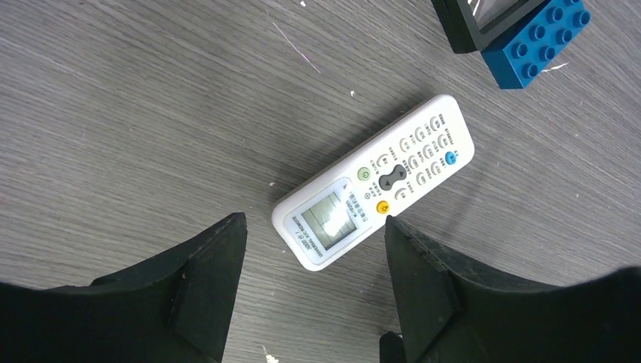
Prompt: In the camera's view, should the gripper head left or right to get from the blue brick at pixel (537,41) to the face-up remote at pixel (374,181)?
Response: Left.

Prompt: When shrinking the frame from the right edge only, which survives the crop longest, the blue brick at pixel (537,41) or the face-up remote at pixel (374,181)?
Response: The face-up remote.

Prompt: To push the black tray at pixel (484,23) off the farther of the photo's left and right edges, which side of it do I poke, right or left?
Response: Right.

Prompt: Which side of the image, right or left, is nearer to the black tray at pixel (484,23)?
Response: Right.

